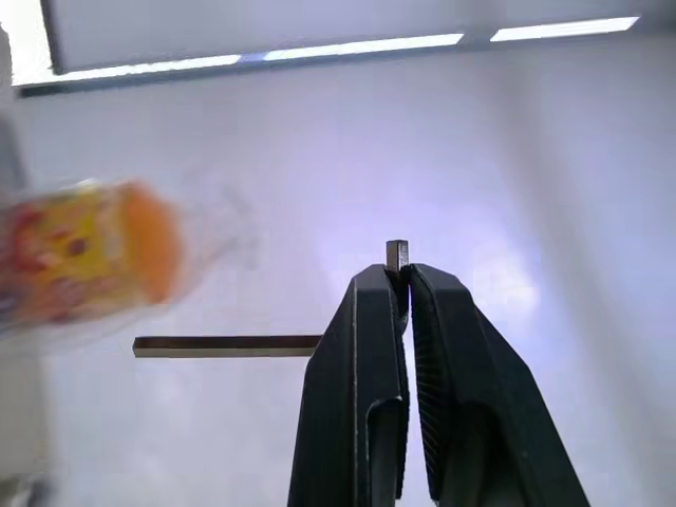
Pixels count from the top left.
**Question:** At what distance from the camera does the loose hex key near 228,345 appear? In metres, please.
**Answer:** ~0.104 metres

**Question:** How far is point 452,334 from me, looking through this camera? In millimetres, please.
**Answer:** ~70 millimetres

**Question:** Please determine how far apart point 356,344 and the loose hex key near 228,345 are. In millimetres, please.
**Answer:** ~47 millimetres

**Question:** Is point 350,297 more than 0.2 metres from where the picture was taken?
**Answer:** no

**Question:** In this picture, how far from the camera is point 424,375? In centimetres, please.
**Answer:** ~7.5 centimetres

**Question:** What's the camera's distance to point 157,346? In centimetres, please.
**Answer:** ~10.6 centimetres

